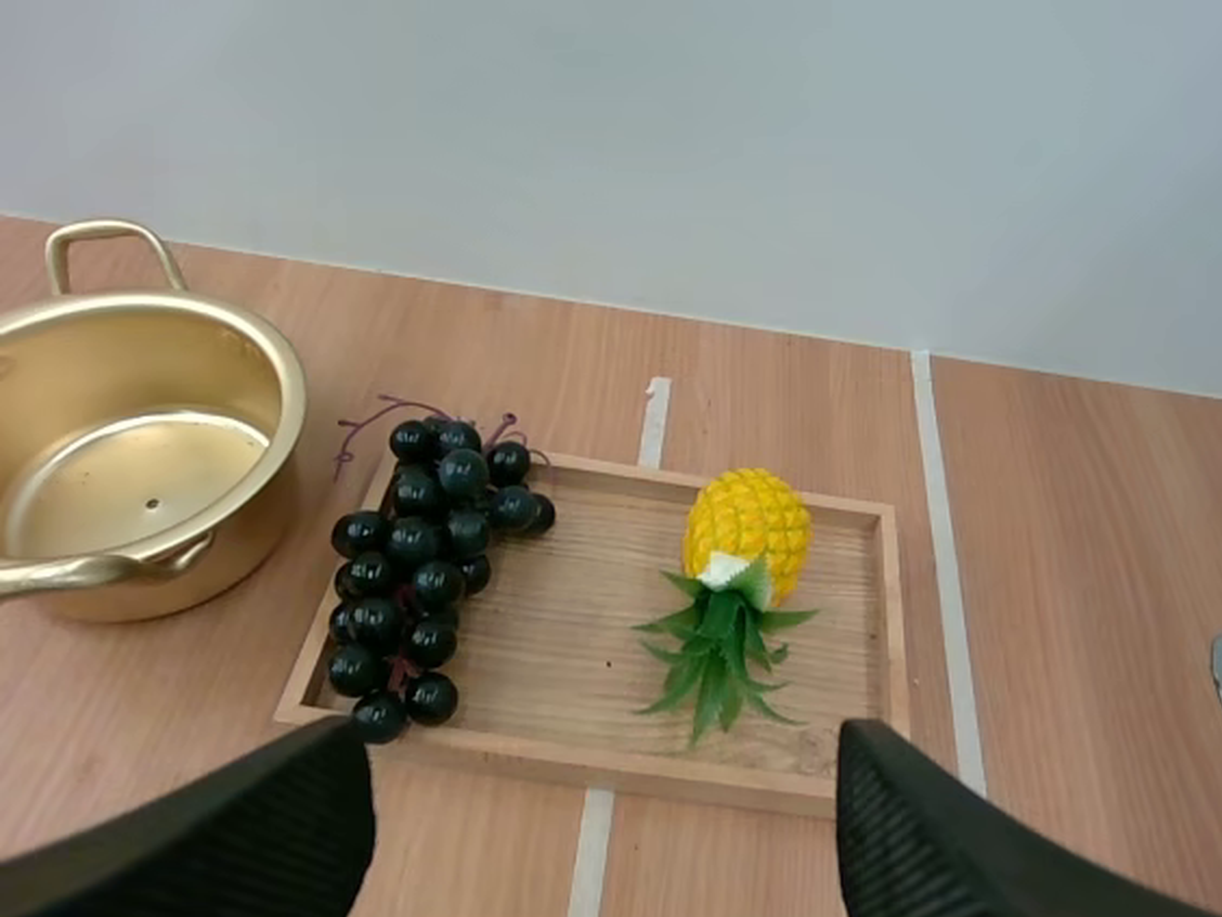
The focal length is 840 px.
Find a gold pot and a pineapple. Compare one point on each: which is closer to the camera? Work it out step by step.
Gold pot: pixel (152, 406), depth ≈ 42.5 cm
Pineapple: pixel (748, 536), depth ≈ 36.0 cm
Compare the depths: 36.0 < 42.5
Closer: pineapple
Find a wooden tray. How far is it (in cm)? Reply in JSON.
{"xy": [551, 670], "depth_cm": 37.3}
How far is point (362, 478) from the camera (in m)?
0.435
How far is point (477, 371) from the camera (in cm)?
48.9
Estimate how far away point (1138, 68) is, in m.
0.398
